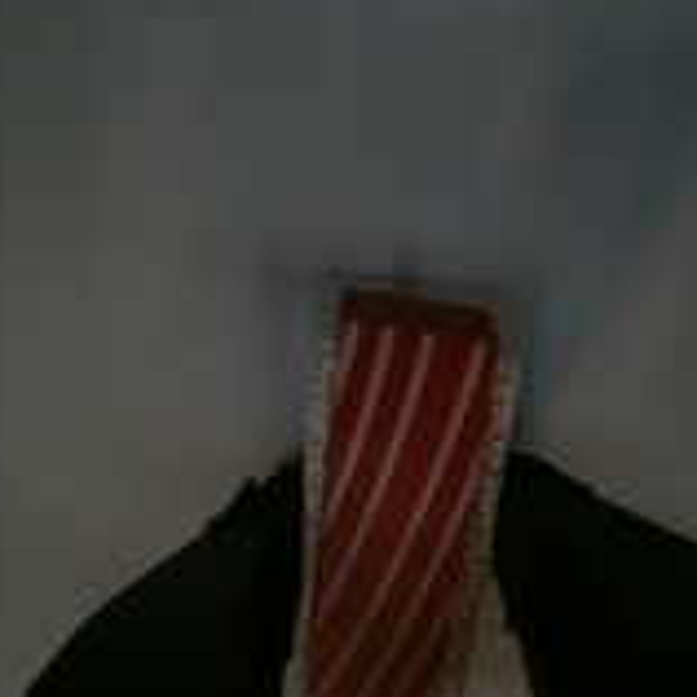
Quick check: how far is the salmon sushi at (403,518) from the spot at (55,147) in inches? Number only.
3.5
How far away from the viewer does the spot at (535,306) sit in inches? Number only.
5.9
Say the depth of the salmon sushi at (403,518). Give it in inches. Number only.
5.1
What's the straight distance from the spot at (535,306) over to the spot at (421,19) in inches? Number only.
2.0
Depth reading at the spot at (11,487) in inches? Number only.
6.8
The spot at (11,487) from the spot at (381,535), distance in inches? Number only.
3.9
